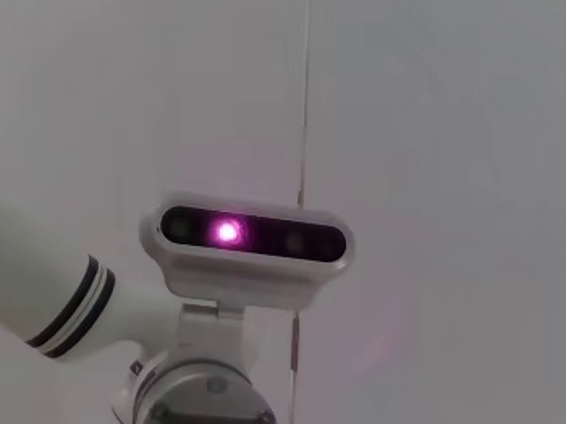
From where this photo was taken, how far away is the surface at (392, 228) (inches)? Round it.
28 inches
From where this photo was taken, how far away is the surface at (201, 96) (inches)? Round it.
27 inches
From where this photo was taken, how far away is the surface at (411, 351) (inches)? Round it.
29 inches
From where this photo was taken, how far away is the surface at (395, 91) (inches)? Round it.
28 inches
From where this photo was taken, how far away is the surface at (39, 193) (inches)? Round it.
27 inches
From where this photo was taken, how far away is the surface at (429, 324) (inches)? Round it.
29 inches
